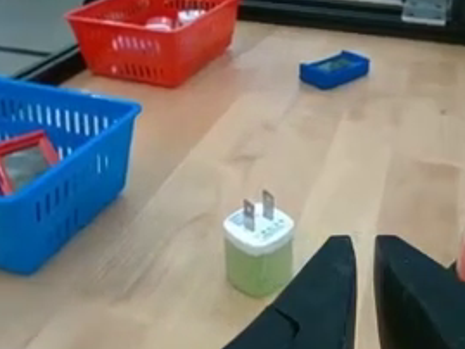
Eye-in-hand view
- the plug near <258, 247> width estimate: 3 cm.
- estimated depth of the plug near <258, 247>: 26 cm.
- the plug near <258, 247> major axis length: 5 cm.
